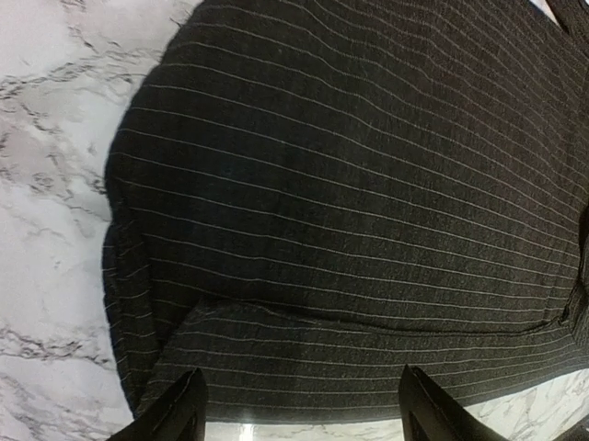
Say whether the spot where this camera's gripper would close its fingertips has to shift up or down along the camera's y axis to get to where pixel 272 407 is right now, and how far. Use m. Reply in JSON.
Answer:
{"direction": "down", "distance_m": 0.057}

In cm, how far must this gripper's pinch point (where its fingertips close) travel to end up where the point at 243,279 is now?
7.2

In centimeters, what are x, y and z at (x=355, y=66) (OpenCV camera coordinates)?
(3.0, -8.7, 15.1)

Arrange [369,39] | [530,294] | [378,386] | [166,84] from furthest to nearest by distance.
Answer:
[530,294]
[378,386]
[369,39]
[166,84]

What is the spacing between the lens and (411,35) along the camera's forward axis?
15.7cm

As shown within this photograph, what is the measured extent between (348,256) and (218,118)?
0.097 meters

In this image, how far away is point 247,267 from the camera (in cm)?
15.3

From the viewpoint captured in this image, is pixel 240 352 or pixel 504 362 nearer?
pixel 240 352

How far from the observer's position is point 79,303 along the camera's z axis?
0.140 meters

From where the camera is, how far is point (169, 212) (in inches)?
5.39

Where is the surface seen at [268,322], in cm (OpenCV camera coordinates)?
(-1.7, 5.1, 15.8)

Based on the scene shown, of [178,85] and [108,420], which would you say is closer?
[178,85]

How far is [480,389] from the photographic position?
0.706ft

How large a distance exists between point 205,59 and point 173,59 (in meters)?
0.015

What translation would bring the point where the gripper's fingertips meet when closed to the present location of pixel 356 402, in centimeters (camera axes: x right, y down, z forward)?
(3.7, 6.5, 9.0)

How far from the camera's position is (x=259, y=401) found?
0.537ft

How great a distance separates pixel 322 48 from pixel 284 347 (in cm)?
16.3

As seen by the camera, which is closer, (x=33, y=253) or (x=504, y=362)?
(x=33, y=253)

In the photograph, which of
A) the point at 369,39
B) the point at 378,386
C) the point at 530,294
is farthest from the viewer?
the point at 530,294

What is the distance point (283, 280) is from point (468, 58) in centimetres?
18.8

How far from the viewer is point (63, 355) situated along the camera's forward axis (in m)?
0.140

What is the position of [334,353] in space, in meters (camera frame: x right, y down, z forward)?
(0.020, 0.074, 0.172)

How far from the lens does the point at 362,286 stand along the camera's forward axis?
17.0 cm

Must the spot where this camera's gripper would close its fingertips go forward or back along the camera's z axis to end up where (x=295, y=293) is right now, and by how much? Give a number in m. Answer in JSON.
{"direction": "forward", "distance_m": 0.069}

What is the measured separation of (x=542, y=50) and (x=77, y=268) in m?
0.381

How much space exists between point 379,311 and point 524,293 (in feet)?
0.483

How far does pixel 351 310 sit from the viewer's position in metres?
0.171
